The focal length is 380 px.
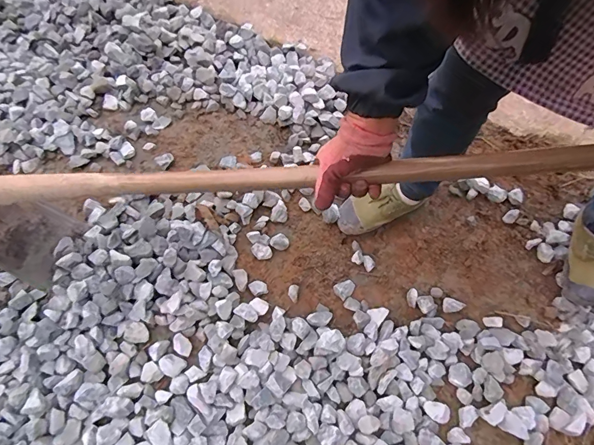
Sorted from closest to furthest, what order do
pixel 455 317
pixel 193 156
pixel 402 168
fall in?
pixel 402 168, pixel 455 317, pixel 193 156

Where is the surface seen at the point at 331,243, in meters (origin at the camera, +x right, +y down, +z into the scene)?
(0.077, 0.047, 0.841)

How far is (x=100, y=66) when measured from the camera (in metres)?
0.952

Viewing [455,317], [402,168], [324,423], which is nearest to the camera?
[402,168]

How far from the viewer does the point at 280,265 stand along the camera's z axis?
811 mm

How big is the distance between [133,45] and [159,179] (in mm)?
646

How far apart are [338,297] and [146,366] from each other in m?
0.390

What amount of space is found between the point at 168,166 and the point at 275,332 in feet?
1.466

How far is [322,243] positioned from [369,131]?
44.0cm

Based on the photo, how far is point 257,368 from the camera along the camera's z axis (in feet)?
2.282

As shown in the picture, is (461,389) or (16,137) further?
(16,137)

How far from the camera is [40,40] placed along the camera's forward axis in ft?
3.221

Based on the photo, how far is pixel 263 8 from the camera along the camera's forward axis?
1062 mm

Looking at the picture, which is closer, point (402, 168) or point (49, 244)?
point (402, 168)

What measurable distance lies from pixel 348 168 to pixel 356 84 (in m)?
0.095

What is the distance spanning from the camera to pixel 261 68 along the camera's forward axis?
3.233 feet

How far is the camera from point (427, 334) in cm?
75.0

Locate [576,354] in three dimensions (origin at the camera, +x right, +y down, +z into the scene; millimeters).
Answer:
(552, 261, 754)

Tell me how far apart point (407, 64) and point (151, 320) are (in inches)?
24.33

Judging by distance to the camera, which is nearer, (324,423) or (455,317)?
(324,423)

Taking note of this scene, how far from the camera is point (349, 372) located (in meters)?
0.714

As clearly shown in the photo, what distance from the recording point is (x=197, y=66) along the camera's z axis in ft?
3.171

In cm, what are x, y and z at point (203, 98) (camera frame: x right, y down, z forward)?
(-23.3, -31.0, 95.3)
